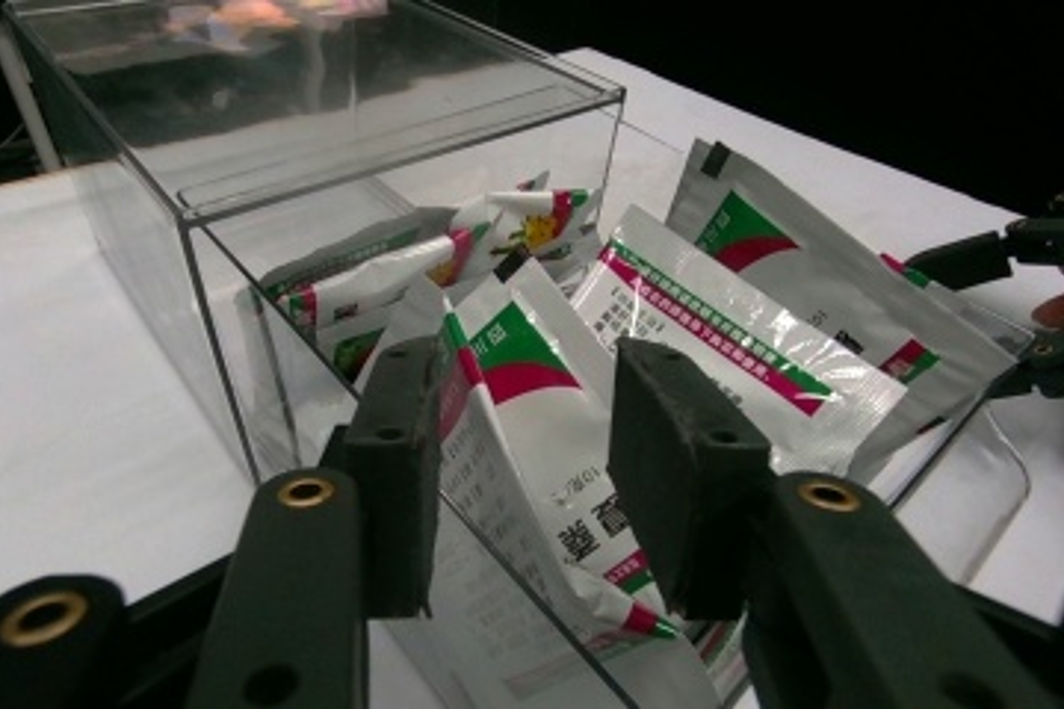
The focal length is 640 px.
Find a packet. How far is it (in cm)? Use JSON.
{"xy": [657, 293], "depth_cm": 14.9}
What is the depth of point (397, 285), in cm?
18.2
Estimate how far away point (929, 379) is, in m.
0.149
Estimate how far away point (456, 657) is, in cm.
14.5
